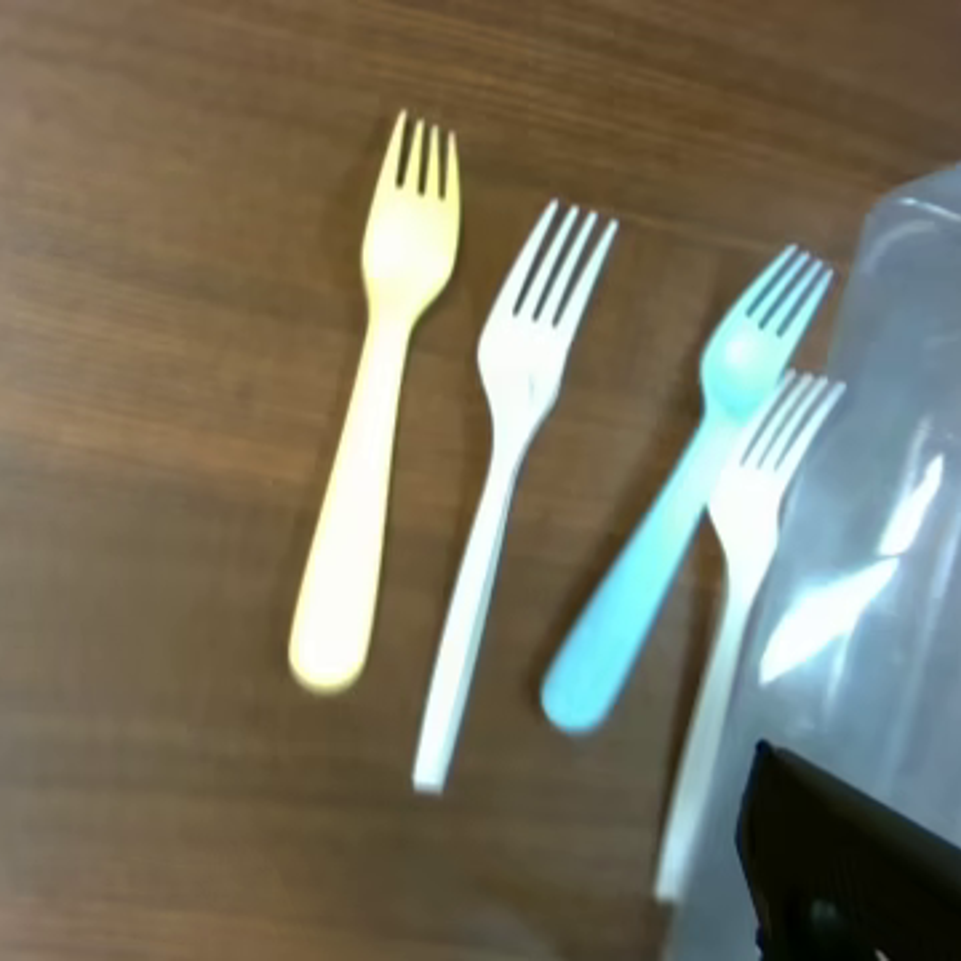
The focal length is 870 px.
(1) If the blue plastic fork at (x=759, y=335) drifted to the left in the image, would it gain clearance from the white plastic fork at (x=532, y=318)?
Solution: No.
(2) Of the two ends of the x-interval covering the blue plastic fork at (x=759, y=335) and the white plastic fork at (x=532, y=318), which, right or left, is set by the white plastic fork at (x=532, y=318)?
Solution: Left.
